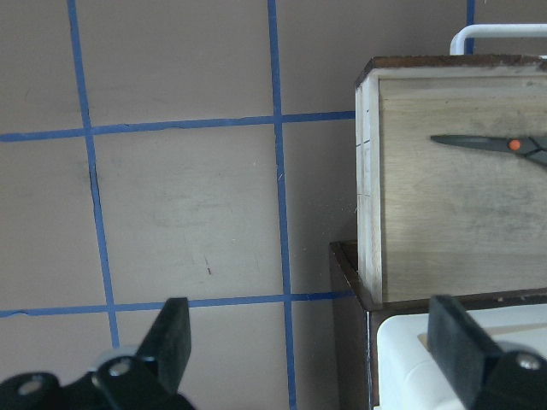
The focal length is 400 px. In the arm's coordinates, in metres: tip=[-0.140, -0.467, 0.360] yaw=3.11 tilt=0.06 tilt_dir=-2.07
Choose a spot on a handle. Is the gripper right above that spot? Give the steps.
Handle: at (475, 30)
Going straight down, the gripper lands at: (288, 190)
Error right in the picture ≈ 0.163 m
Error up in the picture ≈ 0.156 m
Picture right, in the arm's axes = (cos(yaw), sin(yaw)) = (cos(3.11), sin(3.11)) = (-1.000, 0.032)
Picture up, in the arm's axes = (-sin(yaw), cos(yaw)) = (-0.032, -1.000)
Move = error right × picture right + error up × picture up = 0.163 × (-1.000, 0.032) + 0.156 × (-0.032, -1.000) = (-0.168, -0.151) m
Goal = tip + move = (-0.140, -0.467) + (-0.168, -0.151) = (-0.308, -0.618) m
Distance to move = √((-0.168)² + (-0.151)²) = 0.226 m
Lined up (within 0.02 m)? 0.226 ≥ 0.02, so no
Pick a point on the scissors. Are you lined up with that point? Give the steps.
Scissors: at (531, 149)
Going straight down, the gripper lands at: (288, 190)
Error right in the picture ≈ 0.234 m
Error up in the picture ≈ 0.051 m
Picture right, in the arm's axes = (cos(yaw), sin(yaw)) = (cos(3.11), sin(3.11)) = (-1.000, 0.032)
Picture up, in the arm's axes = (-sin(yaw), cos(yaw)) = (-0.032, -1.000)
Move = error right × picture right + error up × picture up = 0.234 × (-1.000, 0.032) + 0.051 × (-0.032, -1.000) = (-0.236, -0.044) m
Goal = tip + move = (-0.140, -0.467) + (-0.236, -0.044) = (-0.376, -0.511) m
Distance to move = √((-0.236)² + (-0.044)²) = 0.240 m
Lined up (within 0.02 m)? 0.240 ≥ 0.02, so no
